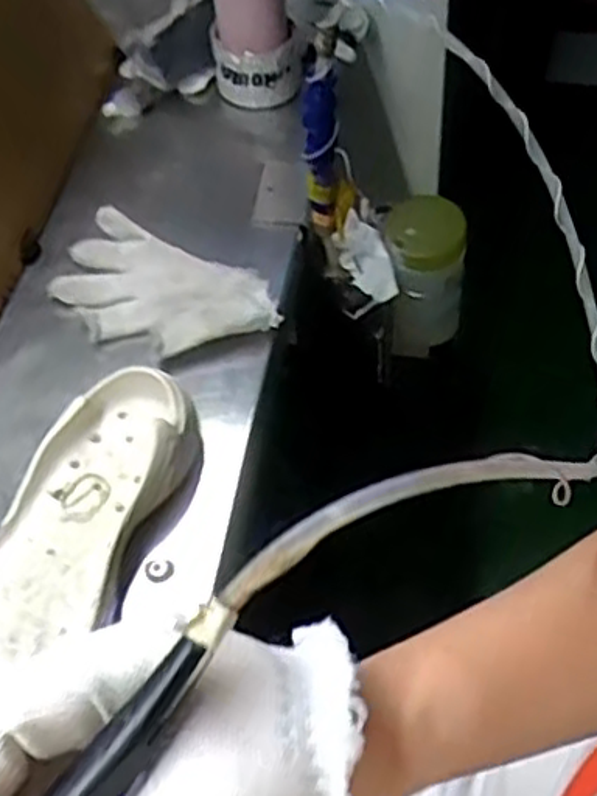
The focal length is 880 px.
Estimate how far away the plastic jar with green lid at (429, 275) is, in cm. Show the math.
Opposite edges: (423, 194), (423, 357)
Physical size ≈ 16.3 cm
Size in the image = 357 - 194 = 163 px
Depth = focal length * physical size / size in the image = 880 * 16.3 / 163 = 88.0 cm
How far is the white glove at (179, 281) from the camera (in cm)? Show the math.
Opposite edges: (73, 244), (265, 330)
Physical size ≈ 16.4 cm
Size in the image = sqrt((265 - 73)^2 + (330 - 244)^2) = 210 px
Depth = focal length * physical size / size in the image = 880 * 16.4 / 210 = 68.7 cm
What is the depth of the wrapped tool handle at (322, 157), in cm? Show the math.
Opposite edges: (315, 63), (335, 231)
Physical size ≈ 13.7 cm
Size in the image = sqrt((335 - 315)^2 + (231 - 63)^2) = 169 px
Depth = focal length * physical size / size in the image = 880 * 13.7 / 169 = 71.3 cm
